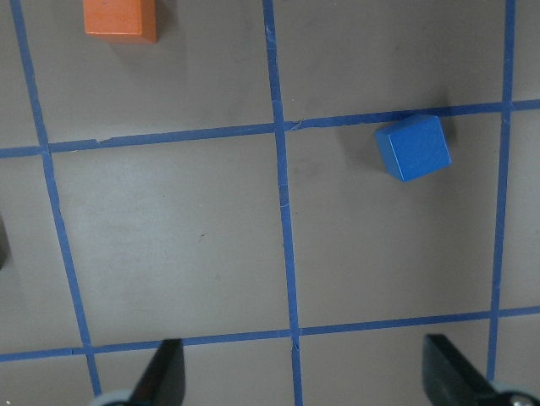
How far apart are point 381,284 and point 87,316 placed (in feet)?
1.130

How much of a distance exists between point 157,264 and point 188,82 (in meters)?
0.202

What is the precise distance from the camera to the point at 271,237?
441 millimetres

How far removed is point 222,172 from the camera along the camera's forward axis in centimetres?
42.3

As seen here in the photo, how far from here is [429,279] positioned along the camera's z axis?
0.456 meters

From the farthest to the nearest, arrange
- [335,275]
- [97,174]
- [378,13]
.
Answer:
1. [335,275]
2. [97,174]
3. [378,13]

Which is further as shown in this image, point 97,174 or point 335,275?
point 335,275

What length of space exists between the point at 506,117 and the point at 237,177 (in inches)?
11.48

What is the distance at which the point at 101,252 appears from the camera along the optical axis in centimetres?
44.2

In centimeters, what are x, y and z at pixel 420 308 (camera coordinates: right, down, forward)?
(17.7, 12.5, 46.4)

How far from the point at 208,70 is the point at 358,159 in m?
0.181

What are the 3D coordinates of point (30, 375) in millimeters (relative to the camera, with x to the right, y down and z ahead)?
(-293, 210, 478)

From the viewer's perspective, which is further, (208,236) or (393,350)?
(393,350)

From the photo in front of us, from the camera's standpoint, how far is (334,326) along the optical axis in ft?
1.537

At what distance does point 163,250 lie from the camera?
44.3 centimetres

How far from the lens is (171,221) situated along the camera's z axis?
0.435 meters

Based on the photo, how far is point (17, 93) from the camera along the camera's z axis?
401mm

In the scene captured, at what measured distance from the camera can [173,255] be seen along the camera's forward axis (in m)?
0.444

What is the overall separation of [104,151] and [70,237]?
0.107m

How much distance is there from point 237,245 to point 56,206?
201mm

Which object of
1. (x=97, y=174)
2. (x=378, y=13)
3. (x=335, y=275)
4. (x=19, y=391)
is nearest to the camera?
(x=378, y=13)

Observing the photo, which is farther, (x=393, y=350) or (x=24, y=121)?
(x=393, y=350)

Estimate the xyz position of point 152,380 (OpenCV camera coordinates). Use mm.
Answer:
(-35, 52, 116)
